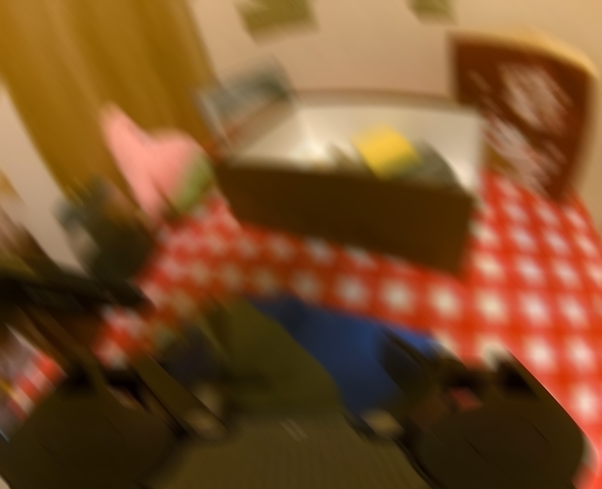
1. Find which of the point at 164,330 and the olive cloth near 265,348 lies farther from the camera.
The farther one is the point at 164,330.
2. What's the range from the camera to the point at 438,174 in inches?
It's about 14.4 inches away.
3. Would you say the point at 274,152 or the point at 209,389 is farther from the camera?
The point at 274,152, I'd say.
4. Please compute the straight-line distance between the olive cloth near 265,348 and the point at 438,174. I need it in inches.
Estimated: 11.9 inches.
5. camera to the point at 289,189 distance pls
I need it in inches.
Looks like 13.8 inches.
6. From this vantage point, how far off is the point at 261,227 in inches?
About 17.6 inches from the camera.
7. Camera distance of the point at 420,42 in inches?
Roughly 19.5 inches.
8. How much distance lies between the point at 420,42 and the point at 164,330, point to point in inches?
That's roughly 27.5 inches.
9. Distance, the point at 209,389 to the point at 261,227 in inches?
Roughly 9.6 inches in a straight line.
